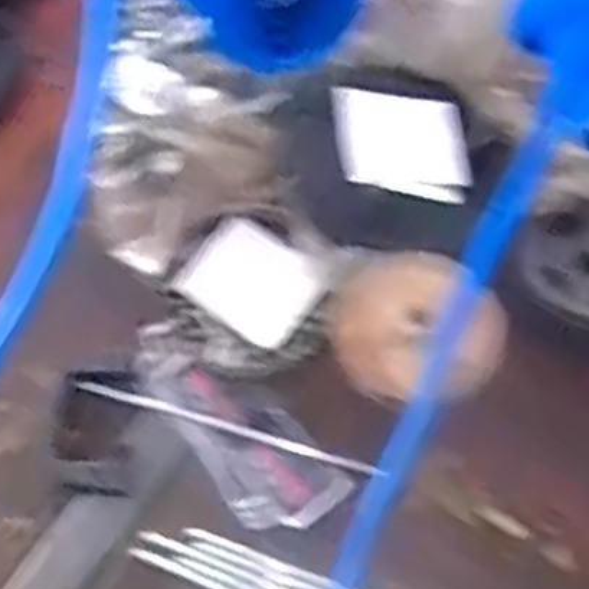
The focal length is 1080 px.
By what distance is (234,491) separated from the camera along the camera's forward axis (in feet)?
1.963

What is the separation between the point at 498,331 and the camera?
0.602 m

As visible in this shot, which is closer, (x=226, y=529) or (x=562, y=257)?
(x=226, y=529)

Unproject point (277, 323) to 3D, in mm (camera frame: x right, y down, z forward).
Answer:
(-10, 17, 630)

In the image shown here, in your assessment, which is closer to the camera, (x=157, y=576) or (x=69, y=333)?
(x=157, y=576)

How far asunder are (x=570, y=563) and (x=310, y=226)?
0.778 feet

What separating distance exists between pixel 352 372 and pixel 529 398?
105 mm

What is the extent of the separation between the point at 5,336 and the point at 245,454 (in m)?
0.281

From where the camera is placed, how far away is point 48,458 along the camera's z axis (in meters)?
0.609

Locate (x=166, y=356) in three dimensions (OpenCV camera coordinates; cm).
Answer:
(-7.6, 3.6, 63.1)

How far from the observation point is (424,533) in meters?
0.599

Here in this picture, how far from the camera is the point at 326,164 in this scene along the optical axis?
2.088 feet

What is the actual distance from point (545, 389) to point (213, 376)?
19.2cm

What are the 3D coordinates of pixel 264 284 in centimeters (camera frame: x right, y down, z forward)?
(-1.8, -0.6, 63.5)

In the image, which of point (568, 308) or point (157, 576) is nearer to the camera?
point (157, 576)

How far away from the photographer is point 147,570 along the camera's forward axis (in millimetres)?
574

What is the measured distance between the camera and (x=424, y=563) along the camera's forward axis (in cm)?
59.4

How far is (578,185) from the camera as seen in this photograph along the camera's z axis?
0.635 meters

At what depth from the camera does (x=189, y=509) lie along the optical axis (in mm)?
595

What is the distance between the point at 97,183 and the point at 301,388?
0.172 metres

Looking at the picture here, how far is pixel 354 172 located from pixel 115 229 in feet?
0.486
